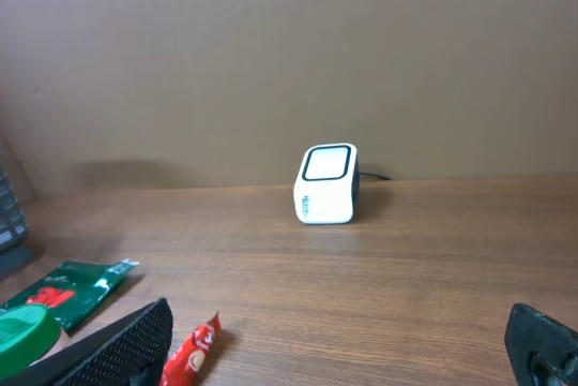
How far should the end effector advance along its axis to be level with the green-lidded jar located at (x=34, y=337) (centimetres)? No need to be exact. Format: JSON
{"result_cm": 13}

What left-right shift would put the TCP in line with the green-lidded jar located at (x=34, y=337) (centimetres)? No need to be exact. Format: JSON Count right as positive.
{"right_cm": -25}

